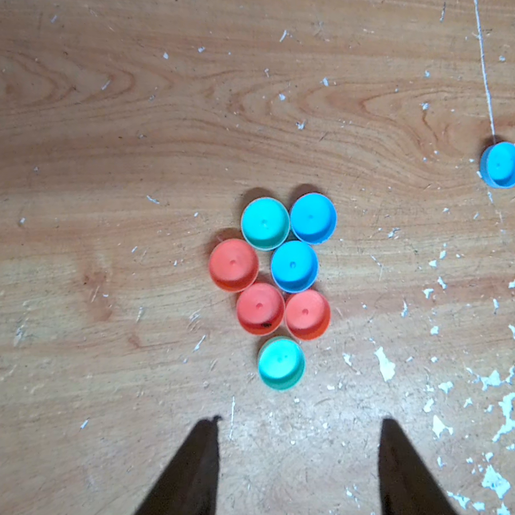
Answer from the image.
Report the point-to-point distance between the red cap @ (305, 309) and the blue cap @ (313, 211). I need it in cm. 5.2
I'm about to grab the teal cap @ (282, 361). How wide is it? I need it in cm. 2.6
Along the viewing direction, how far away is the red cap @ (305, 309)? I need it in cm. 21.7
Hey, how wide's the red cap @ (305, 309)? I need it in cm. 2.6
Would the blue cap @ (313, 211) make it through a 4cm-wide passage? (yes/no) Yes.
